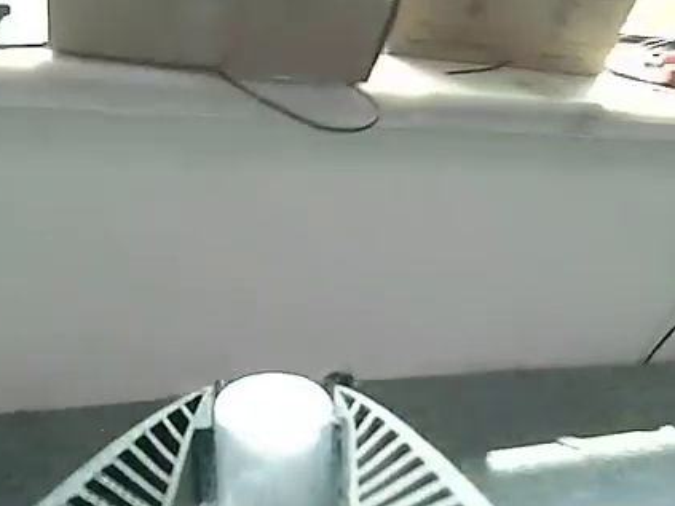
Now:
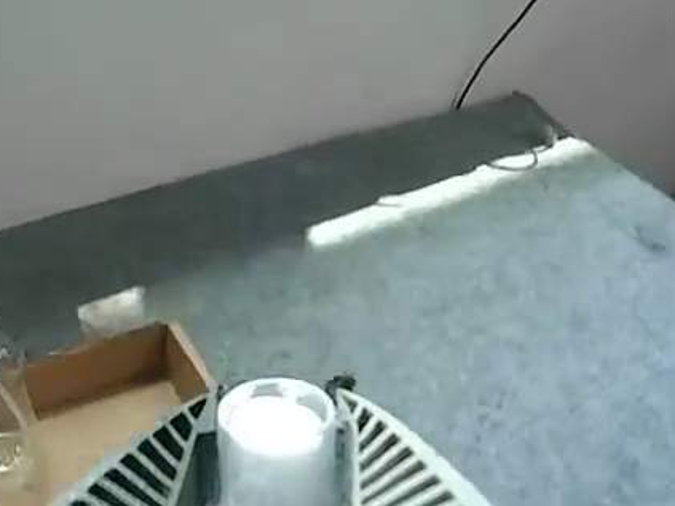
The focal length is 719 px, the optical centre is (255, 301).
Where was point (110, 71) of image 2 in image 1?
[339, 283]
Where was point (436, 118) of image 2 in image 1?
[624, 369]
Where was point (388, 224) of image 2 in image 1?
[567, 464]
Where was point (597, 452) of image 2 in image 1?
out of view
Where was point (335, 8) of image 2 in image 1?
[542, 262]
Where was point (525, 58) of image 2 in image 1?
out of view
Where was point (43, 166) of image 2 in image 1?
[264, 349]
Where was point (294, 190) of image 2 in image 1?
[476, 411]
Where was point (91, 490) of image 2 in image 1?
on the gripper
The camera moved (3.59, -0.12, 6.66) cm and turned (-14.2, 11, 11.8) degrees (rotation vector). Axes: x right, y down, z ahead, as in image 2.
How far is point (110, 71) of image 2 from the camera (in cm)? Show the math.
Same point in image 1: (339, 283)
Lens distortion: small
With the camera's turn undone = (339, 283) rotated by (14.2, -11, -11.8) degrees = (177, 98)
Disparity in x = 177 - 110 = 67 px
Pixels from centre = 177 - 255 = -78 px
Depth = (focal length * move right - pixels from centre * move ahead) / disparity = (719 * 3.59 - (-78) * 6.66) / 67 = (2581.21 - (-519.48)) / 67 = 3100.69 / 67 = 46.3 cm
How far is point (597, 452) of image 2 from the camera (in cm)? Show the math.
Same point in image 1: out of view, so can't triangulate
Depth by eye: about 42.9 cm
